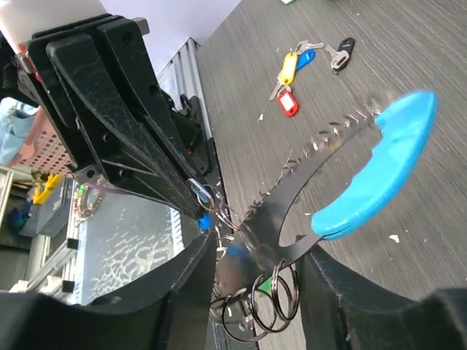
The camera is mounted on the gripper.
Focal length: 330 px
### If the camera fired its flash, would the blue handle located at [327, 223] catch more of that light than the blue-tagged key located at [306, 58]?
yes

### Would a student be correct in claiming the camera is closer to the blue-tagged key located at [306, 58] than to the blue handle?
no

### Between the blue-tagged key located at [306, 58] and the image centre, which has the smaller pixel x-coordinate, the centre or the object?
the centre

